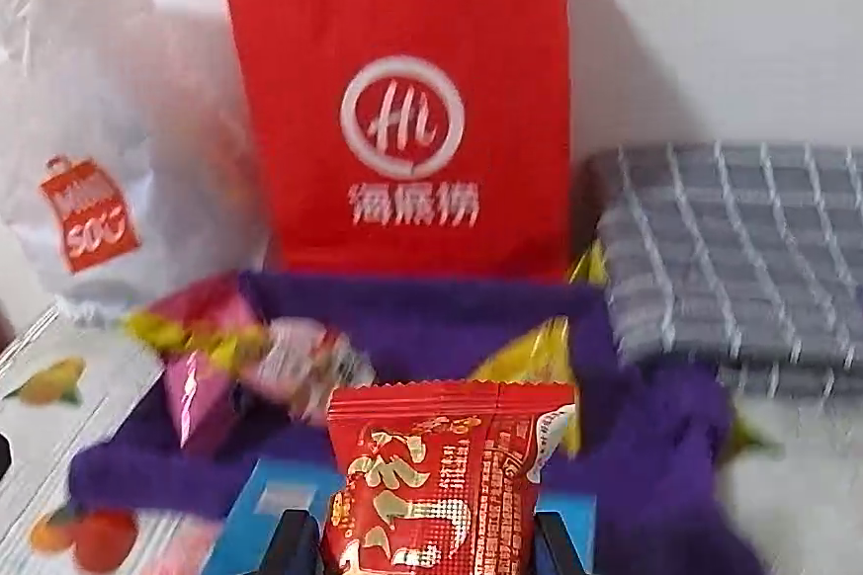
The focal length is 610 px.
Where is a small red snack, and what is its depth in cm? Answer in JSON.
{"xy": [428, 527], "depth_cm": 10.8}
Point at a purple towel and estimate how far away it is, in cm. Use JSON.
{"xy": [653, 424], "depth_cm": 33.3}
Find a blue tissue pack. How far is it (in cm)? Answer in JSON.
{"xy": [280, 486], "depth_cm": 26.3}
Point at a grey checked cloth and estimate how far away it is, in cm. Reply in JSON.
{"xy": [802, 268], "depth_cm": 38.0}
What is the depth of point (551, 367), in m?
0.323
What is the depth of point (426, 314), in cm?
45.0
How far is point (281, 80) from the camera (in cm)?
38.2
